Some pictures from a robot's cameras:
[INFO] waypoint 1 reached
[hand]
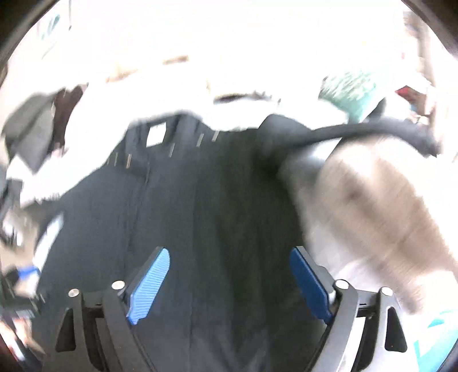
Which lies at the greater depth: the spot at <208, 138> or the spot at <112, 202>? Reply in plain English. I think the spot at <208, 138>.
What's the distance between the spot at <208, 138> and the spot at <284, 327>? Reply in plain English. Around 42.2 centimetres, point to point.
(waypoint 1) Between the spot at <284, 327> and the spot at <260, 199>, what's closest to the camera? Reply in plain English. The spot at <284, 327> is closer to the camera.
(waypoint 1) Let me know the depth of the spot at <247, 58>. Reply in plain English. Maybe 51.0 centimetres.
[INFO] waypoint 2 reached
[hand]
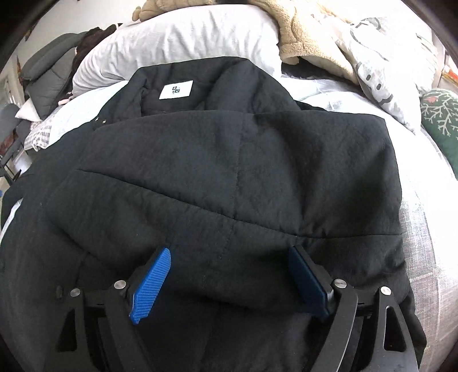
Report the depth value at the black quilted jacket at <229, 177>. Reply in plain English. Maybe 14.0 centimetres.
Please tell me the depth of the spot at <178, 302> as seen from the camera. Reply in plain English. The spot at <178, 302> sits about 9.7 centimetres away.
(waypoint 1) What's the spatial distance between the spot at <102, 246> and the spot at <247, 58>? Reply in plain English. Roughly 73.3 centimetres in a straight line.
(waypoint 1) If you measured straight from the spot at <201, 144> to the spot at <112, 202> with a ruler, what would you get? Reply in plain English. Around 25.2 centimetres.
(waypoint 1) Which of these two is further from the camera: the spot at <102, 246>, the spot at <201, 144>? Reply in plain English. The spot at <201, 144> is the more distant one.
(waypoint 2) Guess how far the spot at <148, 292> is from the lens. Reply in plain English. It's about 7.4 centimetres away.
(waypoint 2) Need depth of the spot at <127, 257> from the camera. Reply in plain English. Depth: 10.7 centimetres.
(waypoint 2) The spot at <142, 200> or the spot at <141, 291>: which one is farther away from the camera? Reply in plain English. That's the spot at <142, 200>.
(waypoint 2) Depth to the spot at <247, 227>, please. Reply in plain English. Estimated at 11.8 centimetres.
